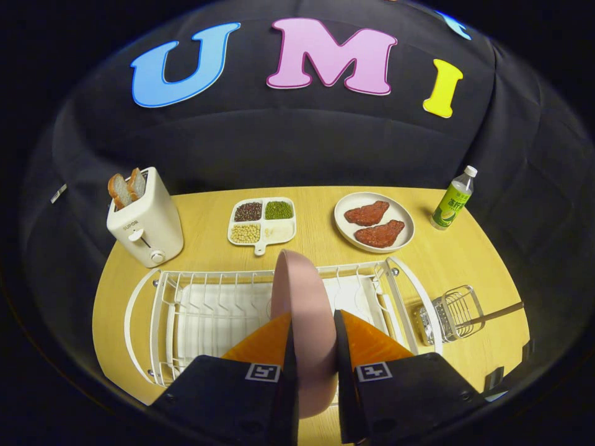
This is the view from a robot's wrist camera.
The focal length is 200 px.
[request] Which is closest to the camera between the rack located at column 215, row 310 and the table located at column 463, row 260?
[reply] rack
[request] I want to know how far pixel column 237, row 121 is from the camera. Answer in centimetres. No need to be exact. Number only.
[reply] 45
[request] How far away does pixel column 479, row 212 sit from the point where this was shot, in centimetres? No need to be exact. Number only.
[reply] 67
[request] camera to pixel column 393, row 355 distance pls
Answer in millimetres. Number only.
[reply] 70
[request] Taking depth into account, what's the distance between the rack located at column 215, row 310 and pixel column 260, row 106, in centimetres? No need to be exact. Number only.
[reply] 53
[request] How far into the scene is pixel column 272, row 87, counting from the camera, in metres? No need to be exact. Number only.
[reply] 0.39
